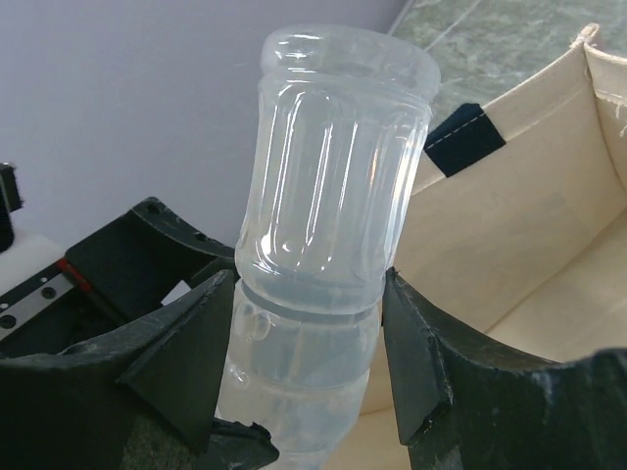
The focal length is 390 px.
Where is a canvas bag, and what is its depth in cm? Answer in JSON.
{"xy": [514, 239], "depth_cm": 30.5}
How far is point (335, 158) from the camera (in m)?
0.125
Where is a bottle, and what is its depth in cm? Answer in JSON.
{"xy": [347, 93], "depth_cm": 12.0}
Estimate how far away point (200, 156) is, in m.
0.587
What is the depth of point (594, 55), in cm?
16.9
